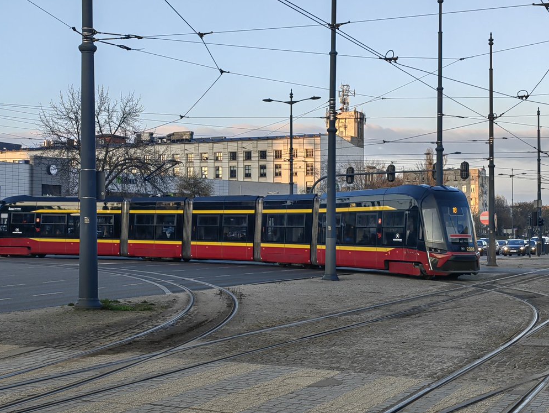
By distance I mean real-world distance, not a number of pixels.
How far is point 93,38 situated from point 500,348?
31.0 ft

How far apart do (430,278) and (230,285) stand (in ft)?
25.4

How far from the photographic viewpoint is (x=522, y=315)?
15533 mm

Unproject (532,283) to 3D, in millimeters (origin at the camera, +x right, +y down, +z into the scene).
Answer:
(8014, 2404, 24735)

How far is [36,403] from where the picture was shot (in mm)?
7801

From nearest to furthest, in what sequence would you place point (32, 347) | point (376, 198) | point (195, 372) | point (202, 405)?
point (202, 405)
point (195, 372)
point (32, 347)
point (376, 198)

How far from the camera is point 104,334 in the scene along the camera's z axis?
12.7 m

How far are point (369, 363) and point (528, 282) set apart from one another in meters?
16.9

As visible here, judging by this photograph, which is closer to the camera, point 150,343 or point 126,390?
point 126,390

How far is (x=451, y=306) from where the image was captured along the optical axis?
57.6ft

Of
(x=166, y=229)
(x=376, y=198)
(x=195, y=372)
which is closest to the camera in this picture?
(x=195, y=372)

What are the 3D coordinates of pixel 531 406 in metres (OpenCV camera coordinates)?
(2.46, 1.92, 7.63)

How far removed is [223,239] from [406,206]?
38.1ft

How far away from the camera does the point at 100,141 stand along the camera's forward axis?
5977 centimetres

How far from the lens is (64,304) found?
17.1m

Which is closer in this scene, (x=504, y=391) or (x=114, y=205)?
(x=504, y=391)

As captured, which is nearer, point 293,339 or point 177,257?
point 293,339

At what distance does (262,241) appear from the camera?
35.1 metres

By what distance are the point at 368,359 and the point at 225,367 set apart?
77.8 inches

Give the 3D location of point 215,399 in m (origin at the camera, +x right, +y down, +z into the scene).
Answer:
(-0.59, 1.93, 7.92)

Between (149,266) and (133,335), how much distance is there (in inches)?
877

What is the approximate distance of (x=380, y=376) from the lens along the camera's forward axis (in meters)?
9.20

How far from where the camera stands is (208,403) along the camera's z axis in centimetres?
774
